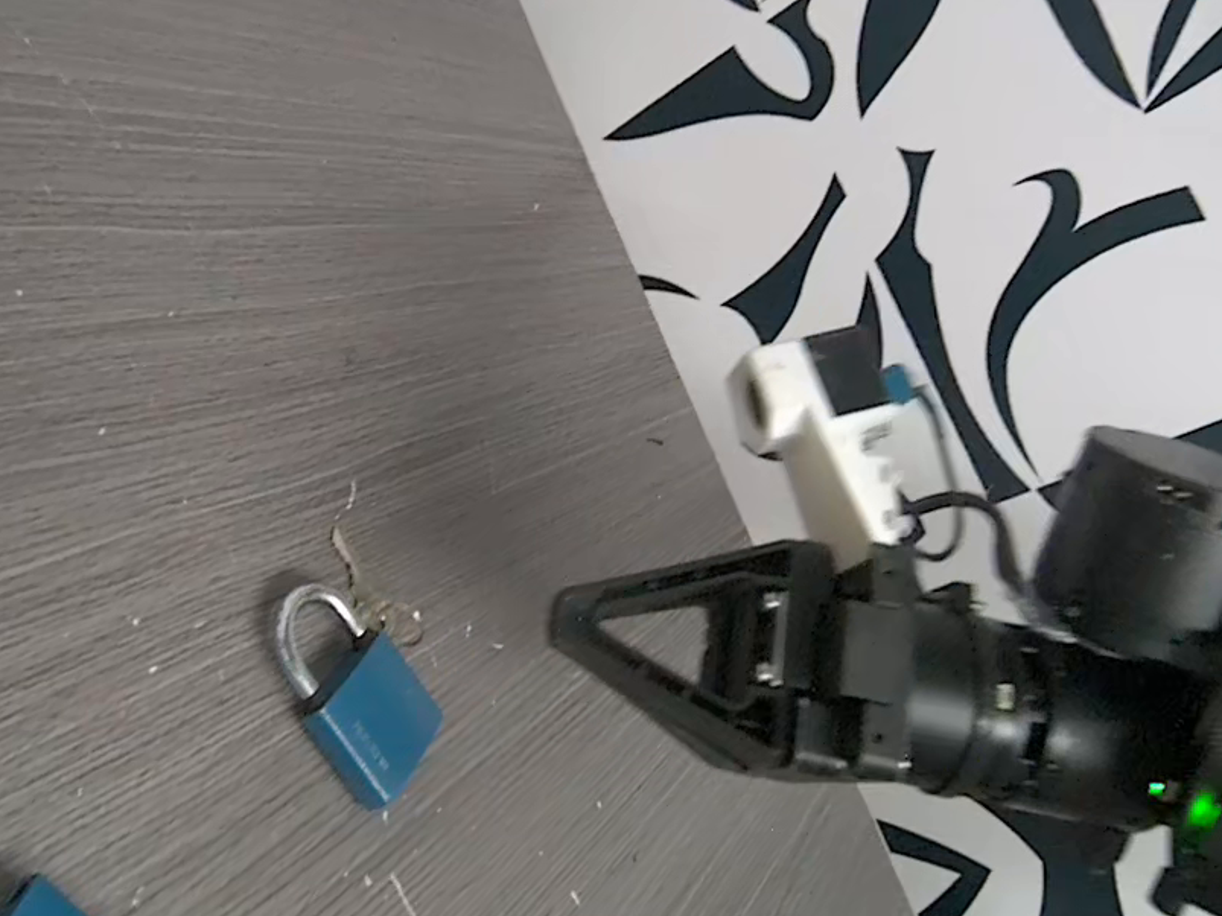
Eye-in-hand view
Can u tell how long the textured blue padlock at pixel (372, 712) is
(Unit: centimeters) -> Approximately 7.2 centimeters.
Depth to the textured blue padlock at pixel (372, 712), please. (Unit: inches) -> Approximately 13.6 inches.
